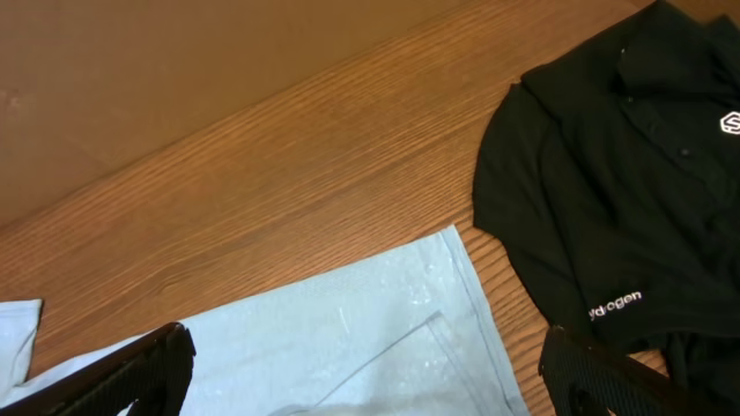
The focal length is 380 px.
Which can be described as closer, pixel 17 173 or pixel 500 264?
pixel 500 264

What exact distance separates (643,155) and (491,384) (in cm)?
27.2

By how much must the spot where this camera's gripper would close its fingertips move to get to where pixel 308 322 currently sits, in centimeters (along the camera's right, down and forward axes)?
(-5.4, 7.3, 25.3)

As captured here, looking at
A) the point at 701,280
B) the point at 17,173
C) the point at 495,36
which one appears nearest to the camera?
the point at 701,280

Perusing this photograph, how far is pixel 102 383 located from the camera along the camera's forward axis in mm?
64

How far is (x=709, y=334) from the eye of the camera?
0.888ft

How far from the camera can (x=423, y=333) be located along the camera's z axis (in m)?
0.33

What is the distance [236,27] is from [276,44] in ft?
0.17

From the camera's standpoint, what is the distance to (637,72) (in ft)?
1.22

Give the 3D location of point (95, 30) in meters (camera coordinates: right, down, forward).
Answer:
(-0.236, -0.153, 0.323)

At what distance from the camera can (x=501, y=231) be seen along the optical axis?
0.36 m

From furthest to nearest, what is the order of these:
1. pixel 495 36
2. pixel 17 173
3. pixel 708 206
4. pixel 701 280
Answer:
pixel 495 36, pixel 17 173, pixel 708 206, pixel 701 280

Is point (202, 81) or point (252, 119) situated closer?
point (202, 81)

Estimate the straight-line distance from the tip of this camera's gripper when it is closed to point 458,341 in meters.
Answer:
0.26

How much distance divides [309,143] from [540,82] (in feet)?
0.89

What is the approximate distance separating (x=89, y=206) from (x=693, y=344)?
1.973ft

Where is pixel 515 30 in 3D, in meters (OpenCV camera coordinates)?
(0.192, -0.227, 0.481)

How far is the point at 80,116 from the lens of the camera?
0.38m

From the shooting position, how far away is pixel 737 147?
1.181 ft

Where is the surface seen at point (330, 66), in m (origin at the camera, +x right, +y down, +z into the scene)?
(-0.047, -0.182, 0.485)

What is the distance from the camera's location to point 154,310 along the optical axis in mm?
370

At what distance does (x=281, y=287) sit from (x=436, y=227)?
0.537 feet

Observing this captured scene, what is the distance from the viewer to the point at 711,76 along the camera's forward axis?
1.255 feet

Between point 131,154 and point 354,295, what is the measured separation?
31.8 cm

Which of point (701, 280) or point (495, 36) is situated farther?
point (495, 36)

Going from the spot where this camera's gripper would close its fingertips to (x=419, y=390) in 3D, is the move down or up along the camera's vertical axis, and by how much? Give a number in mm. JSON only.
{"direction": "down", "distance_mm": 119}

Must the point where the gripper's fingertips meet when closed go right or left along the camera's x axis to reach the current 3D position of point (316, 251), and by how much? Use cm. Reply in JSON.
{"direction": "left", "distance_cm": 5.0}
